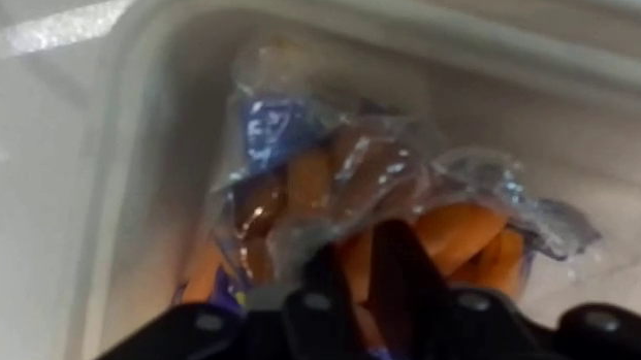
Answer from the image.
what is distance of the spot at (614,25) to the camera
Roughly is fine.
=> 0.17 m
The spot at (193,195) — depth? Roughly is fine.
=> 0.21 m
Of the spot at (330,39) and the spot at (90,271), which lies nearer to the camera?
=> the spot at (330,39)
What is the depth value of the spot at (167,234)? Roughly is fine.
=> 0.21 m
Please tell me the depth of the spot at (139,122) as seen from the camera. Roughly is fine.
=> 0.20 m
How far into the scene is the spot at (194,238), counting from the camera? Roughly is fine.
=> 0.21 m
